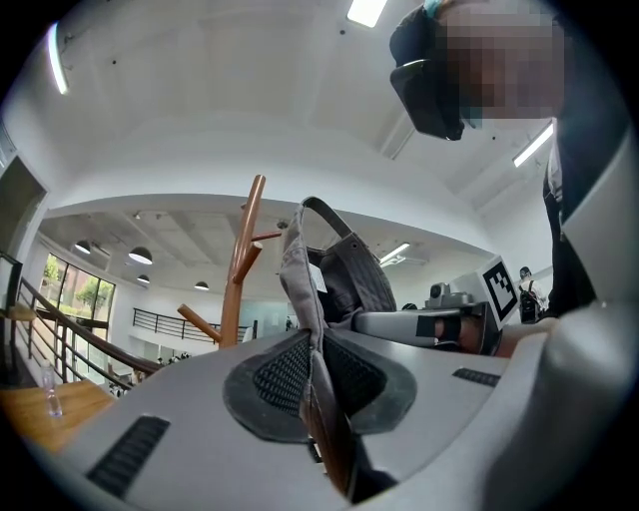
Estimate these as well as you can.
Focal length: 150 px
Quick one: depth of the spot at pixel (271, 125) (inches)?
Looking through the camera, the spot at pixel (271, 125) is about 56.9 inches away.
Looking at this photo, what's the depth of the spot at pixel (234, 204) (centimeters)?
The estimated depth of the spot at pixel (234, 204) from the camera is 103.2 centimeters.
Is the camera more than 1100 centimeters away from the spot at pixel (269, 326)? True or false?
false
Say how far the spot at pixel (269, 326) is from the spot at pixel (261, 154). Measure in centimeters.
A straight line from the spot at pixel (269, 326) to the spot at pixel (261, 154) would be 589.2 centimeters long.
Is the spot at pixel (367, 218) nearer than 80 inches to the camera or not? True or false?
true
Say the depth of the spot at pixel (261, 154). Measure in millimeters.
The spot at pixel (261, 154) lies at roughly 1191 millimeters from the camera.
